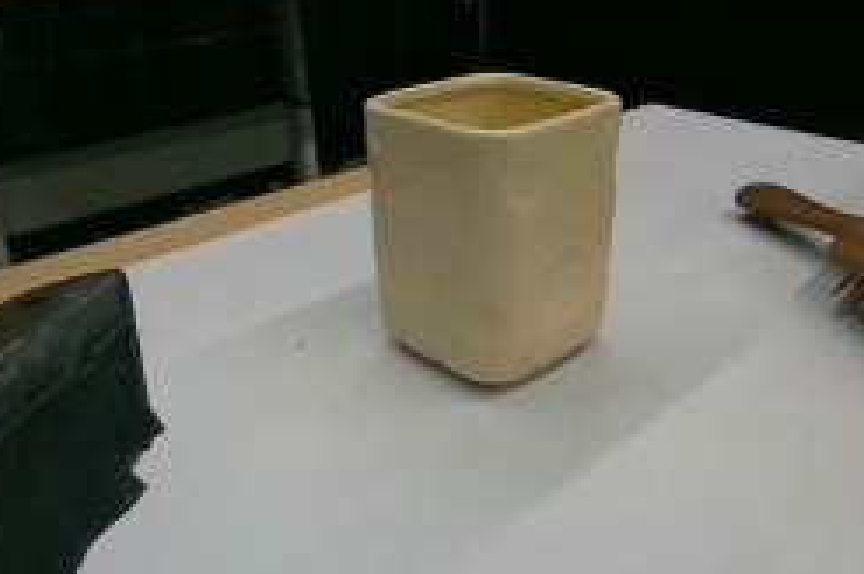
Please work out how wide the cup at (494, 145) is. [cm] 9.7 cm
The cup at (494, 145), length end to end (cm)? 13.8 cm
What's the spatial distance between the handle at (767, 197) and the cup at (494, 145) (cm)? 25.8 cm
